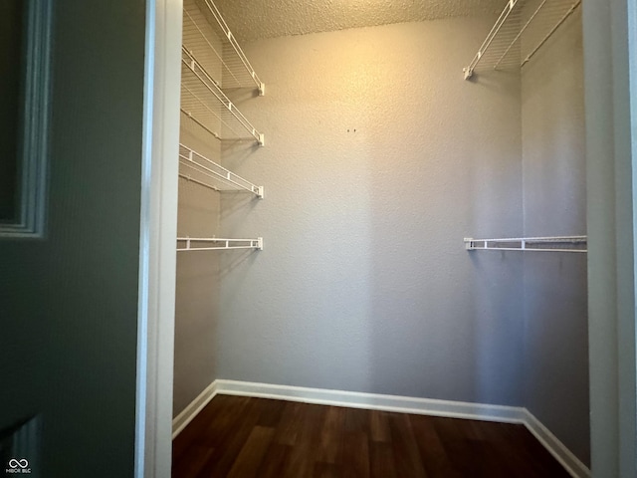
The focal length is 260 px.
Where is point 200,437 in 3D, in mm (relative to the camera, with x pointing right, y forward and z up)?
(-587, 1315, -989)

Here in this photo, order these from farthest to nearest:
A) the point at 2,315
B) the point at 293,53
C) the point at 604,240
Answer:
the point at 293,53 > the point at 604,240 > the point at 2,315

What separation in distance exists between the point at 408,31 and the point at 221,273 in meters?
1.89

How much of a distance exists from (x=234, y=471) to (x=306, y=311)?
81cm

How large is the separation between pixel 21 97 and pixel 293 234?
1.39m

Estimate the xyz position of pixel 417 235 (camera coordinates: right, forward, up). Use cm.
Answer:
(59, 156, 2)

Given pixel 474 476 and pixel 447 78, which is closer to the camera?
pixel 474 476

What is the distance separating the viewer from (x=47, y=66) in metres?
0.34

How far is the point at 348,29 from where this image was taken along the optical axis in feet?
5.35

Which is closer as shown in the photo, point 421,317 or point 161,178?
point 161,178

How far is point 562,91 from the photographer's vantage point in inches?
46.4

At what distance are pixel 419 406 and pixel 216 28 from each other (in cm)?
259

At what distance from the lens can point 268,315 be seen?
1.69m

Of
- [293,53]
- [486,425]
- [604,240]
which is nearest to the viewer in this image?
[604,240]

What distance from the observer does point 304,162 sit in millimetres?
1673

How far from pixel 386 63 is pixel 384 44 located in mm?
119

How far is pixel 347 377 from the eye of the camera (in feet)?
5.27

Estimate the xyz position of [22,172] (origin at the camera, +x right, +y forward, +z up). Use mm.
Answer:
(-358, 320, 80)

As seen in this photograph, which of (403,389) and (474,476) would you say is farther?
(403,389)

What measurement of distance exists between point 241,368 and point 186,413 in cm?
37

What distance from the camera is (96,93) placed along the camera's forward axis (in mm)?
396

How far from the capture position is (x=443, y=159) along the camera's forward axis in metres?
1.55

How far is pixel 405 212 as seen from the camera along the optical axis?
1.58m
